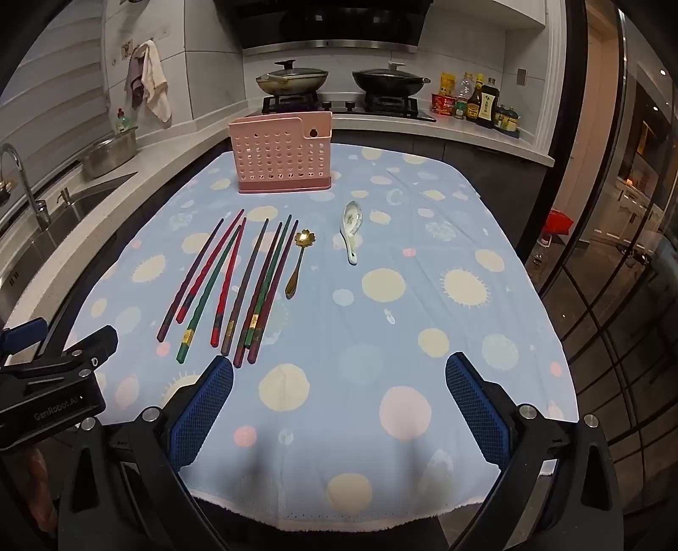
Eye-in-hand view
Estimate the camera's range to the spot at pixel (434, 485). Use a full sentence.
The spot at pixel (434, 485) appears at a camera distance of 15.2 cm.

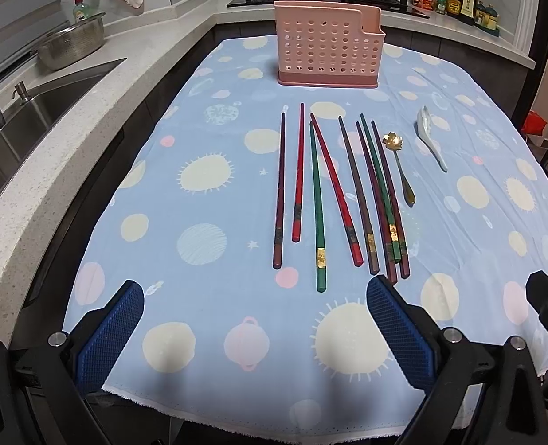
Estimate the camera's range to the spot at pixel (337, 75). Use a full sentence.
The spot at pixel (337, 75) appears at a camera distance of 41.0 cm.

